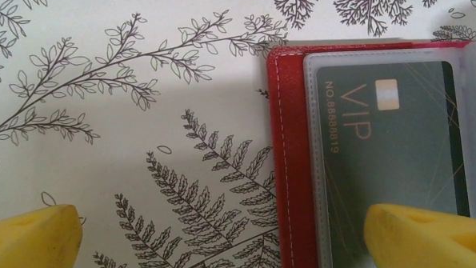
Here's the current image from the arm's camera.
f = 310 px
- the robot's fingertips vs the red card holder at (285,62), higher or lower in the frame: Lower.
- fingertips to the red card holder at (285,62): 2 inches.
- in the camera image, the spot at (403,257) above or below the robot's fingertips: Below.
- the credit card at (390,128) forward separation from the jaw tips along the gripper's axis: 1 inch.
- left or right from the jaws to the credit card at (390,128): Right.
